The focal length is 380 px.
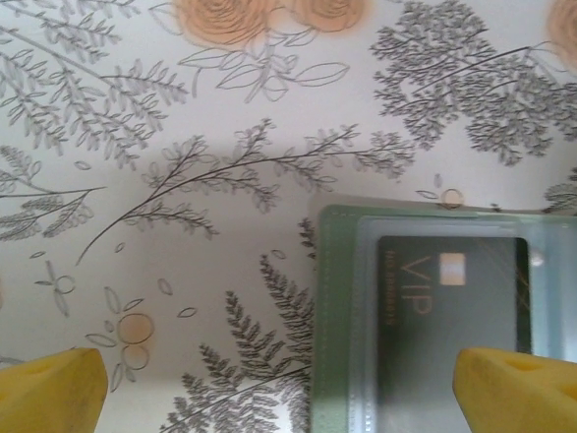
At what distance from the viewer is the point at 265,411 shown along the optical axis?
0.441 ft

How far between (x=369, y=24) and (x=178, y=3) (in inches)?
2.94

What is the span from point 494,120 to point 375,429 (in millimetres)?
121

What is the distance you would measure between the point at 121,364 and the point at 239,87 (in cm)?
11.1

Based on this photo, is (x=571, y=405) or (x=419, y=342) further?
(x=419, y=342)

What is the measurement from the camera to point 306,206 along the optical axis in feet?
0.47

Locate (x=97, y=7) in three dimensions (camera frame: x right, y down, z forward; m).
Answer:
(-0.074, -0.081, 0.148)

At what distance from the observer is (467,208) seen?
14.3 cm

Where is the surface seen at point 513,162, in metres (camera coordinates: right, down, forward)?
(0.086, -0.020, 0.145)

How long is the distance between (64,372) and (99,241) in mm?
72

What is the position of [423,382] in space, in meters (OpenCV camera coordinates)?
(0.046, 0.056, 0.128)

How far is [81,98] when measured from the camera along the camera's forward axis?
5.69 inches

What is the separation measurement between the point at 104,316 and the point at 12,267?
0.127ft

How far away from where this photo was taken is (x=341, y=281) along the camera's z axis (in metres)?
0.13

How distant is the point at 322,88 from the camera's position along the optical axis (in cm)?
14.7

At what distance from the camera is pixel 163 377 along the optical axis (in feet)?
0.44

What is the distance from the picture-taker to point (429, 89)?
0.484ft

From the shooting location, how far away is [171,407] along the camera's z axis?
0.439 feet

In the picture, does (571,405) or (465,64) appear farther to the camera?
(465,64)

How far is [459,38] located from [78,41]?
0.15m
